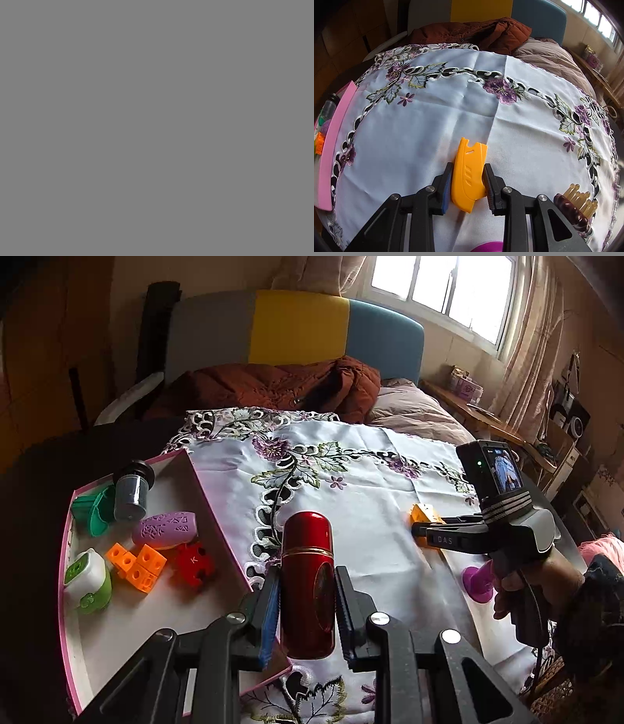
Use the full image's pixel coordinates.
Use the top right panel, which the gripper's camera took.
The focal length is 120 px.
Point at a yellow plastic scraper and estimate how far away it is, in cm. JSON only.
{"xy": [467, 174], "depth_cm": 9.8}
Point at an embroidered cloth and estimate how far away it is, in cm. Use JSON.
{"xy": [430, 116], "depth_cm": 15.0}
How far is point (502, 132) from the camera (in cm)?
14.4
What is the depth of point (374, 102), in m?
0.159
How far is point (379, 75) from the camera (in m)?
0.199
